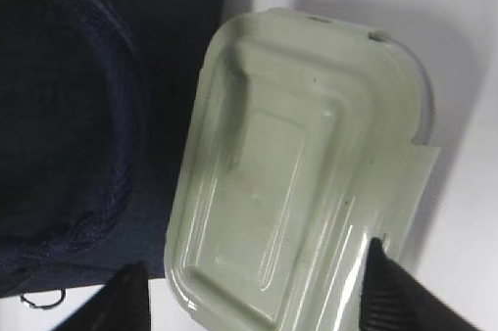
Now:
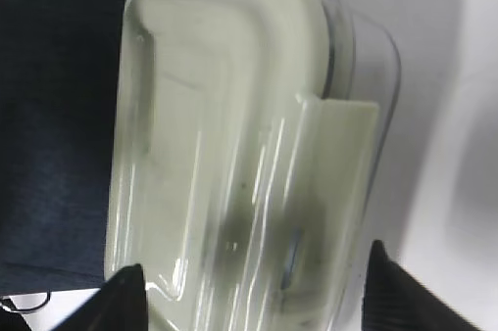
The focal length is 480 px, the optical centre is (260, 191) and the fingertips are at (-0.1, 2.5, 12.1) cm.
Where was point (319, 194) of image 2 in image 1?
[401, 210]
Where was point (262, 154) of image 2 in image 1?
[364, 180]
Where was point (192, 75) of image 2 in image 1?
[294, 115]
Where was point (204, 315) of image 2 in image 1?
[297, 300]
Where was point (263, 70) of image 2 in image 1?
[374, 122]
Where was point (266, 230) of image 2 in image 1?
[367, 236]
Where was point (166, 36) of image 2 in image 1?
[265, 81]
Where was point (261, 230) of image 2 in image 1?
[362, 236]
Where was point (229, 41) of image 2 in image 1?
[342, 97]
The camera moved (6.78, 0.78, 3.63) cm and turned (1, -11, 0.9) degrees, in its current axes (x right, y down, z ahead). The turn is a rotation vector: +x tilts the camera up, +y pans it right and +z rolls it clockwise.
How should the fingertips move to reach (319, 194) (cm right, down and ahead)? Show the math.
Match in image 1: (401, 210)
Lens distortion: small
Corrected for the turn = (401, 210) rotated by (-1, 11, -0.9) degrees = (509, 217)
Parallax in x = 509 - 319 = 190 px
Pixels from centre = 509 - 260 = 249 px
Depth = (focal length * move right - pixels from centre * move ahead) / parallax = (480 * 6.78 - 249 * 3.63) / 190 = (3254.4 - 903.87) / 190 = 2350.53 / 190 = 12.4 cm
Right of the camera = (x - centre x) * depth / focal length = (319 - 260) * 12.4 / 480 = 1.5 cm
Down from the camera = (y - centre y) * depth / focal length = (194 - 191) * 12.4 / 480 = 0.1 cm
From the fingertips = (right, down, depth) - fingertips = (1.5, 0.1, 12.4) - (-0.1, 2.5, 12.1) = (1.6, -2.4, 0.3) cm
Between the fingers? no
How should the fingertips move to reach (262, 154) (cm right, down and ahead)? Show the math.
Match in image 1: (364, 180)
Lens distortion: small
Corrected for the turn = (364, 180) rotated by (-1, 11, -0.9) degrees = (466, 185)
Parallax in x = 466 - 262 = 204 px
Pixels from centre = 466 - 260 = 206 px
Depth = (focal length * move right - pixels from centre * move ahead) / parallax = (480 * 6.78 - 206 * 3.63) / 204 = (3254.4 - 747.78) / 204 = 2506.62 / 204 = 12.3 cm
Right of the camera = (x - centre x) * depth / focal length = (262 - 260) * 12.3 / 480 = 0.1 cm
Down from the camera = (y - centre y) * depth / focal length = (154 - 191) * 12.3 / 480 = -0.9 cm
From the fingertips = (right, down, depth) - fingertips = (0.1, -0.9, 12.3) - (-0.1, 2.5, 12.1) = (0.2, -3.4, 0.2) cm
Between the fingers? no
